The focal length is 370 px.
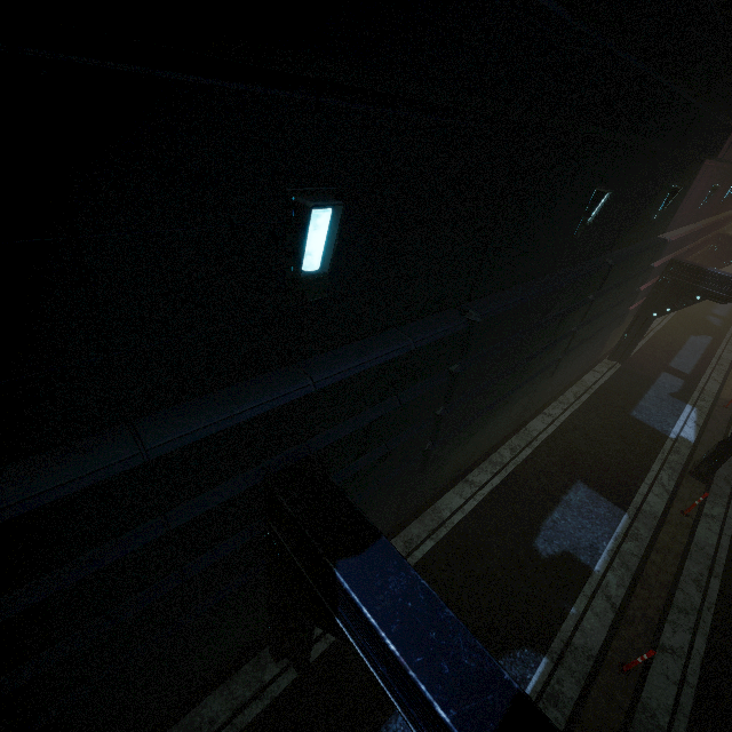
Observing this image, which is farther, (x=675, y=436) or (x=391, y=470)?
(x=675, y=436)

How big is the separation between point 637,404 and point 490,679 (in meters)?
15.7

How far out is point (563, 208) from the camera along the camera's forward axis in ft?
19.0

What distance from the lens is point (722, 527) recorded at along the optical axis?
33.8ft

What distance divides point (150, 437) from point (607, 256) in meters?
10.6

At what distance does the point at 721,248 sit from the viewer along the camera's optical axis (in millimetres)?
22000

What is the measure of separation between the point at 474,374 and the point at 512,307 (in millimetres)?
1289

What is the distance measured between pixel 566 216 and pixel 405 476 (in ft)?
17.2

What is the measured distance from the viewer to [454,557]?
8.49 metres

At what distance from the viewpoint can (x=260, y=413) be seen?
127 inches

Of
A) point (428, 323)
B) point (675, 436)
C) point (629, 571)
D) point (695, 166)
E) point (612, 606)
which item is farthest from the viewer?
point (675, 436)

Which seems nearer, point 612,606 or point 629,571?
point 612,606

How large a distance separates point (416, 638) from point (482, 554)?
6744mm

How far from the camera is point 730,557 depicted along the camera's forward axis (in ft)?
31.3

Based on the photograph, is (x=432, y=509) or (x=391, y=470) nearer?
(x=391, y=470)

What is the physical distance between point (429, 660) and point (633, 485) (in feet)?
37.6

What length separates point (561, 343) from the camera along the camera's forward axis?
31.3 feet

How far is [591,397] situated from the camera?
1462cm

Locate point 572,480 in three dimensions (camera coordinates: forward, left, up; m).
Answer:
(10.91, -6.15, -3.43)

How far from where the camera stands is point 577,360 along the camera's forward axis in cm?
1364

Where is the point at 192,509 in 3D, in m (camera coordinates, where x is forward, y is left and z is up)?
(3.37, 1.60, -1.32)

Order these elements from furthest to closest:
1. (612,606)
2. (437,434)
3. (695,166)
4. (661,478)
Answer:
(661,478) > (695,166) > (612,606) > (437,434)

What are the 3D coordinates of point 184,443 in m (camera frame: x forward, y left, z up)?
(2.85, 1.41, -0.60)
